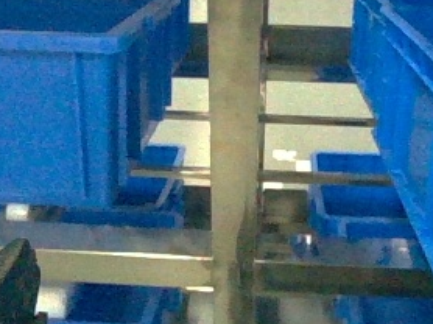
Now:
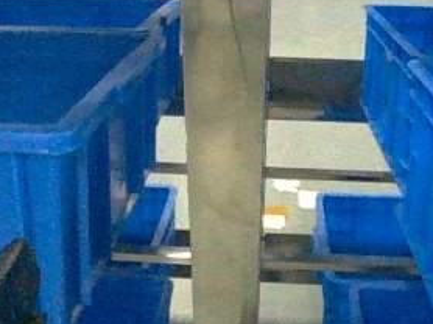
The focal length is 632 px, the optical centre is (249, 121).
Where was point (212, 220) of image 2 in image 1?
[225, 81]
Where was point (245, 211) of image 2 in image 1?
[248, 73]
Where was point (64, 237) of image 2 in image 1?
[109, 122]
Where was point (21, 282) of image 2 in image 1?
on the gripper
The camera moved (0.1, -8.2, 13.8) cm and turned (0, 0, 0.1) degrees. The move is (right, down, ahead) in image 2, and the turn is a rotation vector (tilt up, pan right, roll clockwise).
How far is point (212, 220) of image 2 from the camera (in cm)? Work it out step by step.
Same point in image 1: (225, 81)
Lens distortion: small
Without the rotation = (225, 81) rotated by (0, 0, -0.1) degrees = (225, 81)
Parallax in y = 81 - 220 = -139 px
Pixels from centre = 81 - 121 = -40 px
Depth = (focal length * move down - pixels from centre * move ahead) / parallax = (632 * (-8.2) - (-40) * 13.8) / (-139) = (-5182.4 - (-552)) / (-139) = -4630.4 / (-139) = 33.3 cm
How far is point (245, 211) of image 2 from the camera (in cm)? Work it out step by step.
Same point in image 1: (248, 73)
Lens distortion: small
Without the rotation = (248, 73) rotated by (0, 0, -0.1) degrees = (248, 73)
Parallax in y = 73 - 211 = -138 px
Pixels from centre = 73 - 121 = -48 px
Depth = (focal length * move down - pixels from centre * move ahead) / parallax = (632 * (-8.2) - (-48) * 13.8) / (-138) = (-5182.4 - (-662.4)) / (-138) = -4520 / (-138) = 32.8 cm
